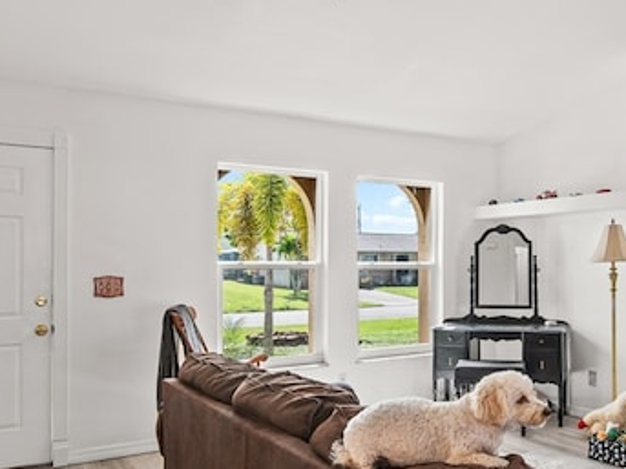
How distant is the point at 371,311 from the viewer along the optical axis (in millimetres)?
5399

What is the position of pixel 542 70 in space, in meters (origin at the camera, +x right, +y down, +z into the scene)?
(1.65, -1.18, 4.44)

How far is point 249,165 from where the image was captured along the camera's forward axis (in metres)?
4.89

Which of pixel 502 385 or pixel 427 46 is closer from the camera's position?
pixel 502 385

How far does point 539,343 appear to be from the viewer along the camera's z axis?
473 cm

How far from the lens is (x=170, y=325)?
4193 millimetres

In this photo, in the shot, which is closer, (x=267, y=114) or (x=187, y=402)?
(x=187, y=402)

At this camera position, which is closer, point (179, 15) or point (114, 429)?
point (179, 15)

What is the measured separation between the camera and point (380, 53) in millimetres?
4110

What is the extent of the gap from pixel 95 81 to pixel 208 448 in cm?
276

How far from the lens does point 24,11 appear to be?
356 cm

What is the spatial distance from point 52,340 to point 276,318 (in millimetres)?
1552

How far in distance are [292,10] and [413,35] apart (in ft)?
2.54

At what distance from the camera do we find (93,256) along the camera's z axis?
14.3ft

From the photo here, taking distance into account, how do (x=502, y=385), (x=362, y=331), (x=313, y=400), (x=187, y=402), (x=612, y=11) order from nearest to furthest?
(x=502, y=385)
(x=313, y=400)
(x=187, y=402)
(x=612, y=11)
(x=362, y=331)

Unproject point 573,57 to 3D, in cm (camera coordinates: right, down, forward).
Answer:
(179, -122, 423)

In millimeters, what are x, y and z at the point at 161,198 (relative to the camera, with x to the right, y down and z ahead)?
(-991, -239, 4563)

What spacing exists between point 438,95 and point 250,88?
54.2 inches

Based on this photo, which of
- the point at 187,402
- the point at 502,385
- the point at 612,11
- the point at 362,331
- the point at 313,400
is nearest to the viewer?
the point at 502,385

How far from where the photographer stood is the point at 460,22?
12.4 feet

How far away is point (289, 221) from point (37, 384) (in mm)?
2038

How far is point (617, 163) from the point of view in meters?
4.71

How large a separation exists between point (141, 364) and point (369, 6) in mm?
2696
